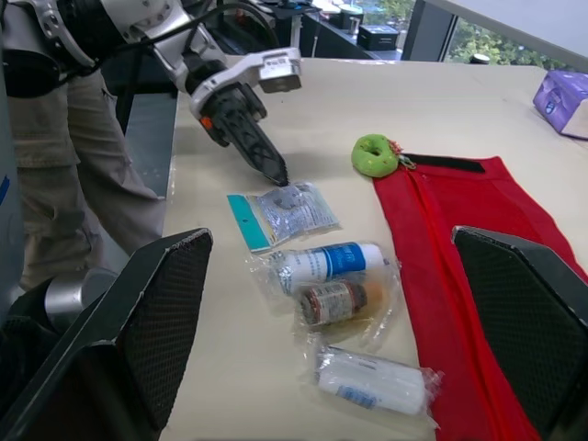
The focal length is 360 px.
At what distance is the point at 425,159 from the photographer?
0.431m

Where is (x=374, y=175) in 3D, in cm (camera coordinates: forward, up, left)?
(39.9, 5.1, -8.7)

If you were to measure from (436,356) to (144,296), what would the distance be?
0.242m

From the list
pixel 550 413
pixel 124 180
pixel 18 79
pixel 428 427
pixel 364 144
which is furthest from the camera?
pixel 124 180

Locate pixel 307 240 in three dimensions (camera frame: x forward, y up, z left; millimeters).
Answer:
(334, -18, -11)

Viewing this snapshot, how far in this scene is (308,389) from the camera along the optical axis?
0.234m

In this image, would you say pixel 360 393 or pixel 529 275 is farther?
pixel 360 393

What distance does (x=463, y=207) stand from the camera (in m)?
0.372

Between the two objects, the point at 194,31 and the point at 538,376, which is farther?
the point at 194,31

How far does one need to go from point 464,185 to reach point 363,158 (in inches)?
4.66

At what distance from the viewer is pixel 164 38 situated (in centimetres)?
32.9

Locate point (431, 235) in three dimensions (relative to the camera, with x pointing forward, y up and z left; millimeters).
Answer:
(332, -14, -126)

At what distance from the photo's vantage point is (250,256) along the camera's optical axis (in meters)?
0.313

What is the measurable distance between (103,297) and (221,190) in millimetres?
318

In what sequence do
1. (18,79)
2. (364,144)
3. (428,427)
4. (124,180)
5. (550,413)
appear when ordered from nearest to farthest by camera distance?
1. (550,413)
2. (428,427)
3. (18,79)
4. (364,144)
5. (124,180)

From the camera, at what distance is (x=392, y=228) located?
0.347 metres

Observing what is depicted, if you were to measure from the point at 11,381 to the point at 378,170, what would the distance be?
362mm

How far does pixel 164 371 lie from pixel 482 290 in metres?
0.075

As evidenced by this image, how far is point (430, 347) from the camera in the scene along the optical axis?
25.7 cm

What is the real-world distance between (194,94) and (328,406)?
29.6cm

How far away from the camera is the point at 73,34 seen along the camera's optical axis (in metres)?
0.307

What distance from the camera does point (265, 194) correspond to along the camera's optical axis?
377mm

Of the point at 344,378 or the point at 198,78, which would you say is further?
the point at 198,78
